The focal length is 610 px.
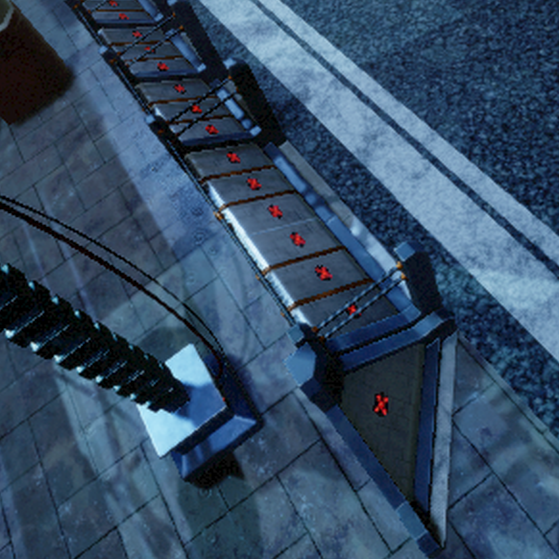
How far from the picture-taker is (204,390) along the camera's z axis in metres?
4.67

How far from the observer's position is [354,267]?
16.2 feet

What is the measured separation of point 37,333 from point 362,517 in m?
2.64

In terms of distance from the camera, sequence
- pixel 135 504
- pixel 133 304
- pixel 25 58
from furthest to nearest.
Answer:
pixel 25 58 → pixel 133 304 → pixel 135 504

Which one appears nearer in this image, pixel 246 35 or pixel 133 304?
pixel 133 304

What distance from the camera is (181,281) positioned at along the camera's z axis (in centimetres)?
581

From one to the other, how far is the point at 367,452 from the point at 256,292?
5.97 ft

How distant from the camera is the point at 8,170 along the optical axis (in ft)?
23.5

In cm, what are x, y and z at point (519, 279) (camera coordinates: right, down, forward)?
(183, -4, 488)

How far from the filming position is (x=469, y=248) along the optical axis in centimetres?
508

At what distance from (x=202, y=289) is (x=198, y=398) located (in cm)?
129

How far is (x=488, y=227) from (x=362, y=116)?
1.67 meters

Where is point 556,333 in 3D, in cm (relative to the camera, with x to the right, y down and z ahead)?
(198, 34, 466)

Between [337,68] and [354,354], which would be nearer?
[354,354]

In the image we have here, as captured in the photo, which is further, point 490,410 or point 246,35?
point 246,35

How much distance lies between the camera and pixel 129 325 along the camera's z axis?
5.80m

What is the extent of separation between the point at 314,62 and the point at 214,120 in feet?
4.52

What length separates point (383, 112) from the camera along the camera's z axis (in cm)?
584

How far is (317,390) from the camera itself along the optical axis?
3.78 metres

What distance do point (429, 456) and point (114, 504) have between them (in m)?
2.46

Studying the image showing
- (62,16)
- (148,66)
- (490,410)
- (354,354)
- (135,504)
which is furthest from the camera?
(62,16)

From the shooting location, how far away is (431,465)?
176 inches

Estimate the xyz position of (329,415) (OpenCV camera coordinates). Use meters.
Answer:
(0.30, 0.81, 4.11)
